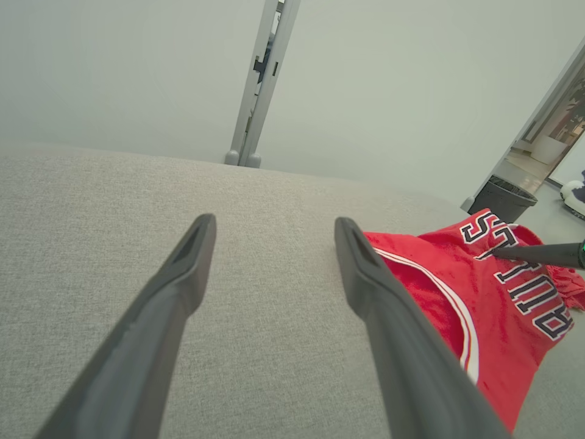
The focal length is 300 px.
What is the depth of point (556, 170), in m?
3.14
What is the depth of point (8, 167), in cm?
32.7
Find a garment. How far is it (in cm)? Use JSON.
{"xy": [494, 302], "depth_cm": 30.7}
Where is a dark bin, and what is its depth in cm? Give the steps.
Location: (502, 197)
Edge pixels: (480, 192), (520, 214)
Apparent size = sqrt((520 - 480)**2 + (214 - 192)**2) = 46 px
Real size ~ 18.6 cm
Depth = focal length * real size / apparent size = 300 * 18.6 / 46 = 121.3 cm
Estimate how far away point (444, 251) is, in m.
0.36
